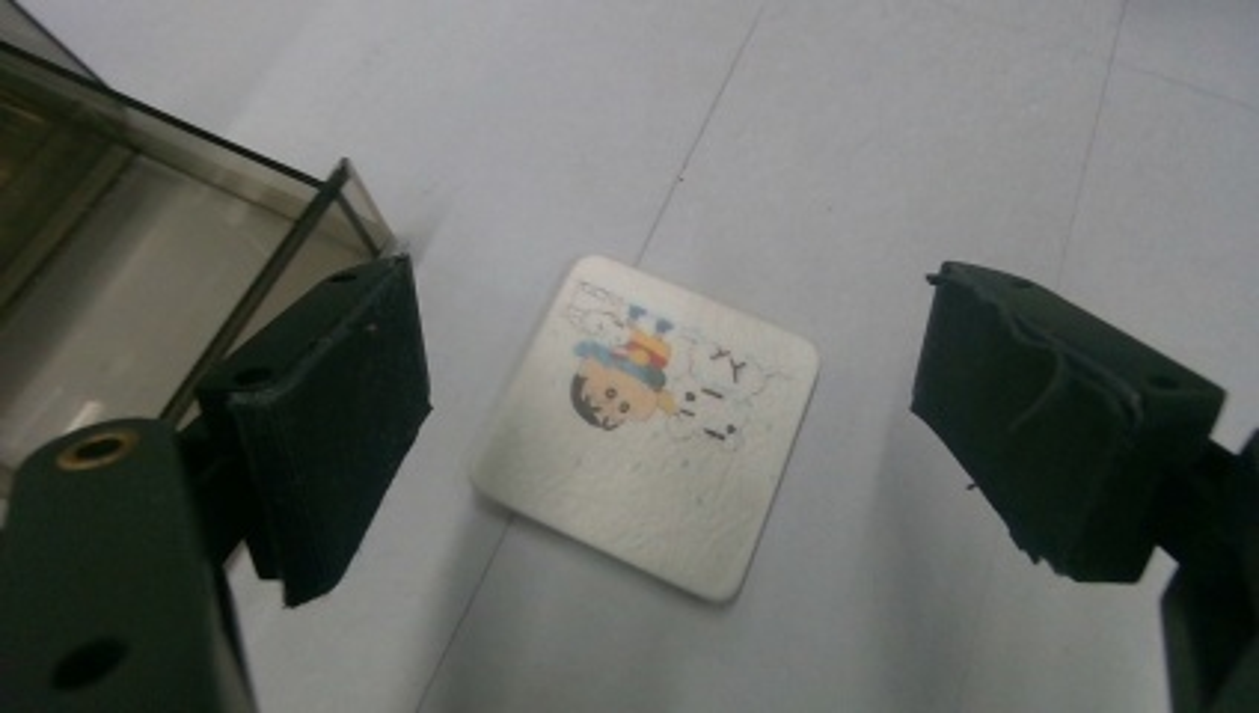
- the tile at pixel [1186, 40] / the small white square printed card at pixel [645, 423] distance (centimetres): 19
